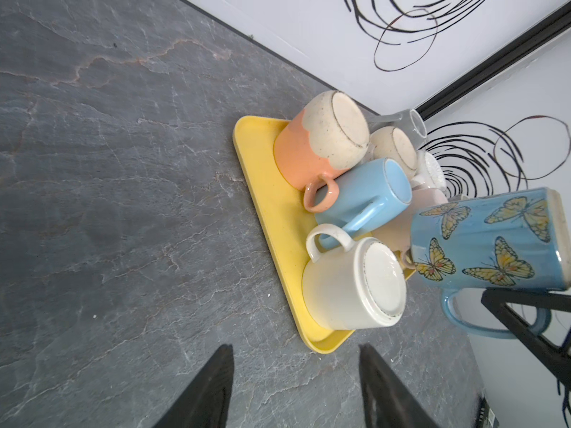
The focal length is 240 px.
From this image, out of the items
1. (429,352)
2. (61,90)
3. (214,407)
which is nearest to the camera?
(214,407)

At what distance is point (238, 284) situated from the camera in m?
0.231

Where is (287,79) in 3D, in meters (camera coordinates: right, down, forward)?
(0.004, -0.203, 0.393)

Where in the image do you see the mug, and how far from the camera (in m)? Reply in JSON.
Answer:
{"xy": [490, 237], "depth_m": 0.196}

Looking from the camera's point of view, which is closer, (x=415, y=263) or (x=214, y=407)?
(x=214, y=407)

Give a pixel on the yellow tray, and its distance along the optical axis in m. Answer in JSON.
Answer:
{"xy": [275, 222], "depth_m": 0.280}

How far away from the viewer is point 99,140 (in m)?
0.204

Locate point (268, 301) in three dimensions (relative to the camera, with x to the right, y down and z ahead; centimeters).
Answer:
(-1.6, 8.4, 24.4)

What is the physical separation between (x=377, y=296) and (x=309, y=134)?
0.556 feet

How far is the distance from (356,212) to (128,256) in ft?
0.733

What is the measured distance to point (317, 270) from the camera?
0.258 metres

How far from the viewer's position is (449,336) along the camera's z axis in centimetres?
43.7

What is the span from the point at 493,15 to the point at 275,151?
49.3cm

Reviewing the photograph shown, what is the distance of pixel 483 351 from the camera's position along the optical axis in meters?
0.473

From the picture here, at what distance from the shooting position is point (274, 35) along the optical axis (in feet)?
1.350

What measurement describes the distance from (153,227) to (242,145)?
132 mm

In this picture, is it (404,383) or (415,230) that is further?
(404,383)

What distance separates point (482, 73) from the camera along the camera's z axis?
519 mm

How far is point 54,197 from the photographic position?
0.576 ft
